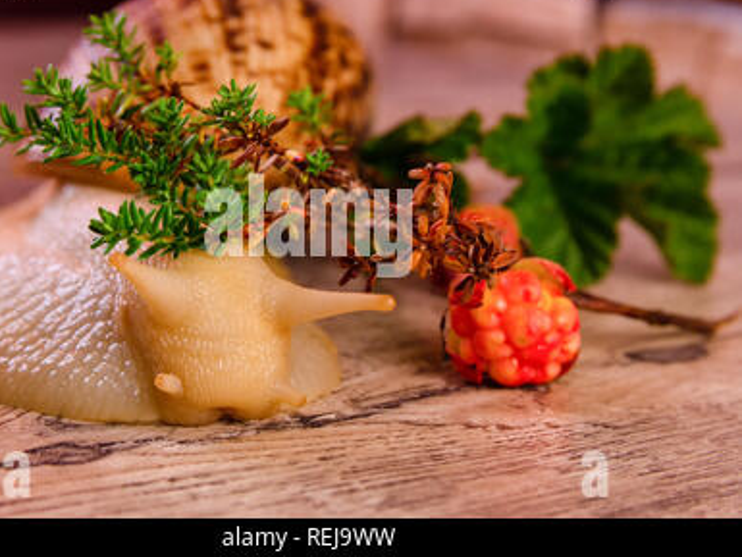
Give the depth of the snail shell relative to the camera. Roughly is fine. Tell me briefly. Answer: Estimated at 0.25 m.
